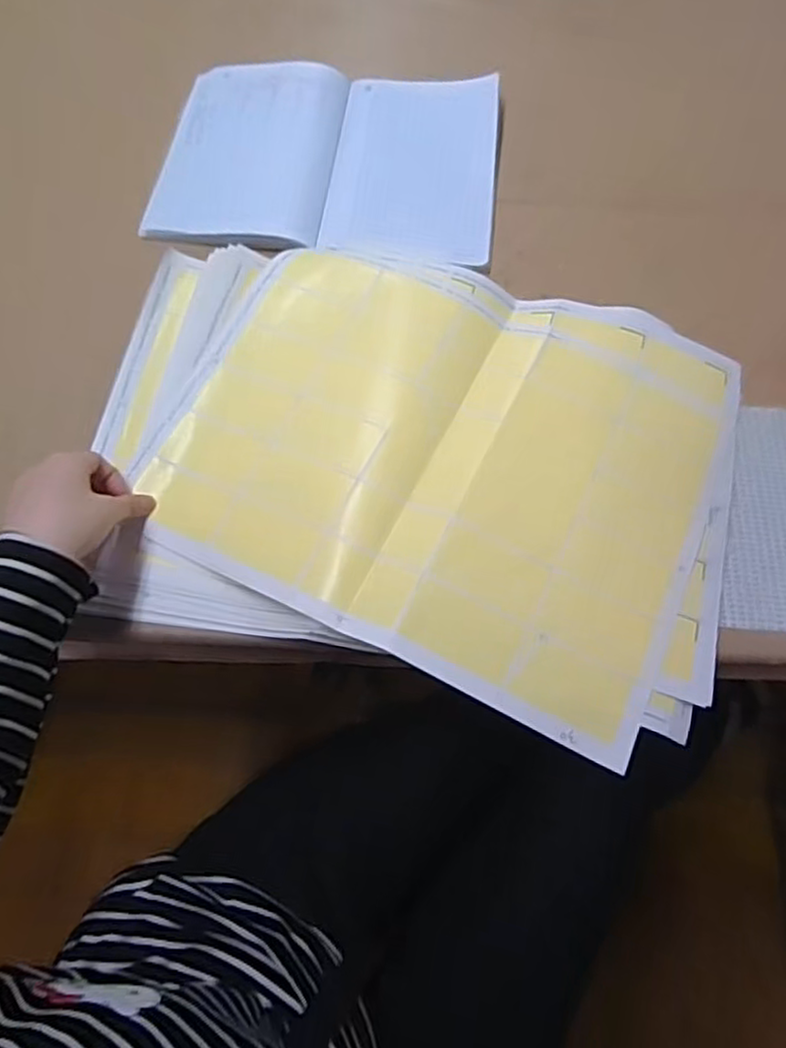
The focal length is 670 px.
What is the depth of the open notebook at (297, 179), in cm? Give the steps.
Edge pixels: (168, 147), (496, 177)
Physical size ≈ 34.1 cm
Apparent size = √((496 - 168)² + (177 - 147)²) = 329 px
Distance from the camera = focal length · physical size / apparent size = 670 · 34.1 / 329 = 69.4 cm
